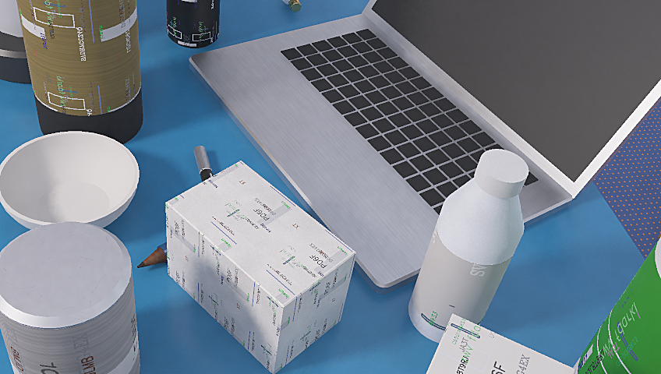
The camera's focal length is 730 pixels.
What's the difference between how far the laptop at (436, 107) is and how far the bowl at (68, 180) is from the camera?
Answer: The laptop at (436, 107) sits 12.3 cm further back.
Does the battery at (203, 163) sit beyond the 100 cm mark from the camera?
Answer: No.
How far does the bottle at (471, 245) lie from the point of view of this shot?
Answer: Maybe 45.6 cm.
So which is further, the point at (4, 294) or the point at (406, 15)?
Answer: The point at (406, 15) sits farther back.
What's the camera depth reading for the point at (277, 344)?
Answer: Roughly 46.5 cm.
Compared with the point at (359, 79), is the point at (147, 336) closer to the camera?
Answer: Yes.
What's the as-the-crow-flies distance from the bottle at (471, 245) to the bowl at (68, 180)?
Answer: I'd say 32.9 cm.
